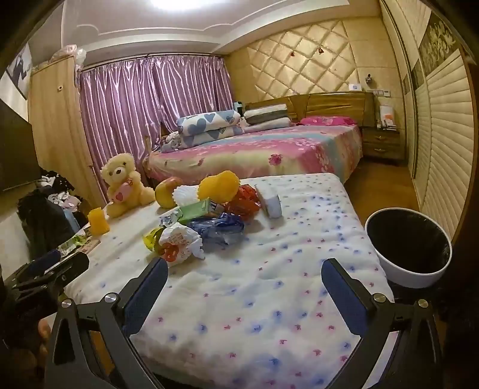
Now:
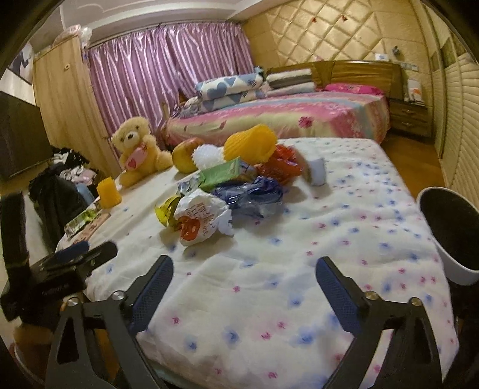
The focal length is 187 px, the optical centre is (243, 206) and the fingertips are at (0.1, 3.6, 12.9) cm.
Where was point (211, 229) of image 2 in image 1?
[187, 253]
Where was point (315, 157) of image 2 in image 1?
[271, 195]
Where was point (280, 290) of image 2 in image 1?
[237, 296]
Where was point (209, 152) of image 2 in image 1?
[186, 192]
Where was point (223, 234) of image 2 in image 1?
[196, 257]
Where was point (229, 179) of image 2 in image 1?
[201, 215]
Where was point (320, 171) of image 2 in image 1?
[276, 206]
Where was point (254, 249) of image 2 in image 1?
[219, 268]
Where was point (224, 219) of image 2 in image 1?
[197, 246]
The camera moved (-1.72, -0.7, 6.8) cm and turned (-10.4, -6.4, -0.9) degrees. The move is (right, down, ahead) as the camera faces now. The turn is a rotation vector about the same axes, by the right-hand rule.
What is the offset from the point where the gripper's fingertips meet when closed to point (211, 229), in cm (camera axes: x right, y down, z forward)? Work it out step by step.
Same point in image 1: (187, 253)
Lens distortion: too large to triangulate
Depth ≈ 21.8 cm
Right of the camera = (x - centre x) * depth / focal length = (211 - 243) * 21.8 / 187 = -3.7 cm
Down from the camera = (y - centre y) * depth / focal length = (229 - 206) * 21.8 / 187 = 2.7 cm
Offset = (right, down, depth) - fingertips = (-3.7, 2.7, 21.8) - (0.1, 3.6, 12.9) = (-3.8, -0.9, 8.9) cm
Would closing now pinch that exact spot? no
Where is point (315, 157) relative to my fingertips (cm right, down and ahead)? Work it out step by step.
Same point in image 1: (271, 195)
Lens distortion: too large to triangulate
Depth ≈ 24.9 cm
Right of the camera ≈ 10.5 cm
Down from the camera ≈ -7.2 cm
Offset = (right, down, depth) - fingertips = (10.5, -7.2, 24.9) - (0.1, 3.6, 12.9) = (10.4, -10.8, 12.0) cm
Would closing now pinch that exact spot? no
